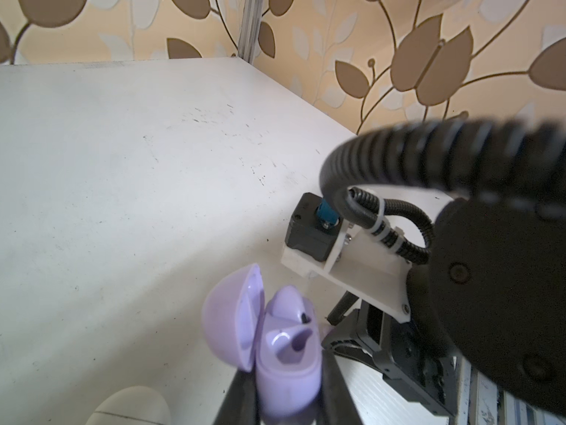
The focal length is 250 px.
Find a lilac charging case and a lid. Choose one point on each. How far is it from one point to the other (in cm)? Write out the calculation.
Lilac charging case: at (268, 338), depth ≈ 7.8 cm
Lid: at (234, 305), depth ≈ 7.8 cm
Gap in the image plane ≈ 1.5 cm
Depth gap = 7.8 − 7.8 = 0.0 cm
Straight-line distance = √(gap in the image plane² + depth gap²) = √(1.5² + 0.0²) = 1.5 cm
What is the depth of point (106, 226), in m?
0.253
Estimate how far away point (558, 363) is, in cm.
6.2
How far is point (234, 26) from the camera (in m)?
0.674
